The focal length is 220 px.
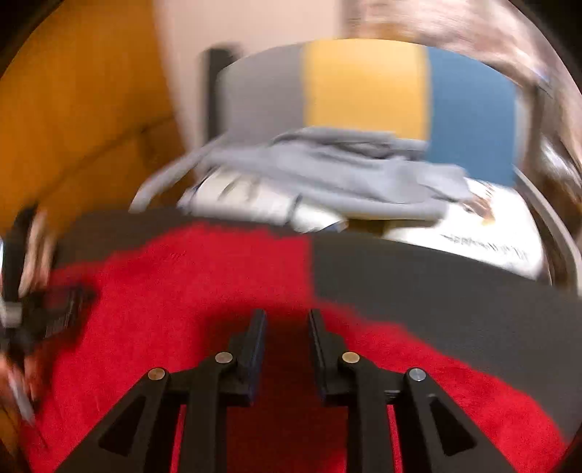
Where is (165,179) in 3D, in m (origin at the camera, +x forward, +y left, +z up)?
(0.624, 0.394, 0.232)

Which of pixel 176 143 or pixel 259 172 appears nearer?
pixel 259 172

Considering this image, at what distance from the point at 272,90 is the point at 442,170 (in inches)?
23.99

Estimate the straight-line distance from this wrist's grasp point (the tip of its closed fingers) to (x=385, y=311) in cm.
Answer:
11.2

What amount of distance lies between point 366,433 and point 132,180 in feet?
4.16

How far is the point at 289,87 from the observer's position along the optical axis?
617mm

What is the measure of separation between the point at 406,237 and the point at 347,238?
0.28 meters

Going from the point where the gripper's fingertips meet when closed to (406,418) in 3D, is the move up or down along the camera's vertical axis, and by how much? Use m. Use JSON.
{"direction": "down", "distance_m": 0.018}

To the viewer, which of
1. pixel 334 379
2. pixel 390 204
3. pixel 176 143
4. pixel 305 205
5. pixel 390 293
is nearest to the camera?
pixel 334 379

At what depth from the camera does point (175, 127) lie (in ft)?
3.49

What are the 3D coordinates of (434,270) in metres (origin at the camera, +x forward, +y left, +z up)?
(0.216, -0.170, -0.022)

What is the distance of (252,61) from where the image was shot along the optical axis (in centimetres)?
60.8

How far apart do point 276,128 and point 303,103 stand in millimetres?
140

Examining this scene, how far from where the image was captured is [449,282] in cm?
20.1

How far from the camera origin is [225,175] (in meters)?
0.63

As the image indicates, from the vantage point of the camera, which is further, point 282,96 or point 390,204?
point 282,96

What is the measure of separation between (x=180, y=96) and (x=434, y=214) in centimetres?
139.7

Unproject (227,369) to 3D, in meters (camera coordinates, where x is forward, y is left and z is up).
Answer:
(0.069, 0.021, -0.041)

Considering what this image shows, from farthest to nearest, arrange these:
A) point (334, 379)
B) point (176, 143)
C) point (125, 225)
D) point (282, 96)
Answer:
point (176, 143) > point (282, 96) > point (125, 225) > point (334, 379)

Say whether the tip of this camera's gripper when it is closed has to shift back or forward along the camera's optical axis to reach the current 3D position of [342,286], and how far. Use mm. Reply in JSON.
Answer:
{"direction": "forward", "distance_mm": 89}

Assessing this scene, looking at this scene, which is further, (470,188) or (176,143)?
(176,143)

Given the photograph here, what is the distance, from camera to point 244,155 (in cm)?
64.0

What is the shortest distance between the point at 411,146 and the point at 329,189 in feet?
1.00

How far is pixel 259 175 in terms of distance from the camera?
1.951ft

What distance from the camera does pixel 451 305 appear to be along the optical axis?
0.18 m

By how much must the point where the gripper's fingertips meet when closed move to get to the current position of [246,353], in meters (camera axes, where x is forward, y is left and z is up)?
(-0.052, 0.017, -0.002)

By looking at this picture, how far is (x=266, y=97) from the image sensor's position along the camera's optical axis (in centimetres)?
66.5
